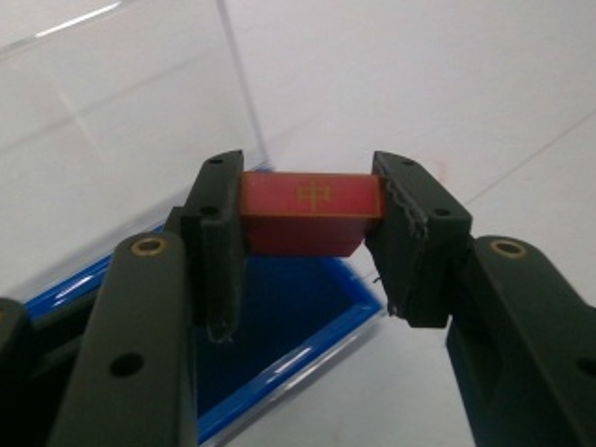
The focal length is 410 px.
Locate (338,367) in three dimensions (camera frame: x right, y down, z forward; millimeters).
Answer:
(16, 59, 165)

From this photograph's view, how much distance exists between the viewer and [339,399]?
16.0cm

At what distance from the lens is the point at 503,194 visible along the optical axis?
0.681 ft

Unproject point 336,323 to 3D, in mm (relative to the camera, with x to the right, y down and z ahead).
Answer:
(15, 39, 158)

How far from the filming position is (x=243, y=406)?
14.3 centimetres

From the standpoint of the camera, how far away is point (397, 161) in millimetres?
107

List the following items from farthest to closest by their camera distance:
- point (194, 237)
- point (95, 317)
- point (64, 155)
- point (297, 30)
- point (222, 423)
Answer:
point (297, 30) → point (64, 155) → point (222, 423) → point (194, 237) → point (95, 317)

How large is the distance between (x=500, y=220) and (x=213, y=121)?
0.156 m

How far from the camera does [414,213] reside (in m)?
0.086

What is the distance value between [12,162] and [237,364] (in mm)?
159

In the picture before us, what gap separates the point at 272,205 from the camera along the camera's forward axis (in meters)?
0.100

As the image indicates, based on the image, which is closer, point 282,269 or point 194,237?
point 194,237

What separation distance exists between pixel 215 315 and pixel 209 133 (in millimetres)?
150

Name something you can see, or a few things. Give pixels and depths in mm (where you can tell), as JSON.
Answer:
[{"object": "clear plastic lid", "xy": [71, 140]}, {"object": "blue tray", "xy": [295, 326], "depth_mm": 157}, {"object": "red block", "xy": [311, 213], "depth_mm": 101}]

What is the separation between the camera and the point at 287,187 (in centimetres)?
10.3

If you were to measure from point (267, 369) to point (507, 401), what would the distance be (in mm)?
101

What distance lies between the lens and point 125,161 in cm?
20.5

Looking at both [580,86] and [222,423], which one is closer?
[222,423]
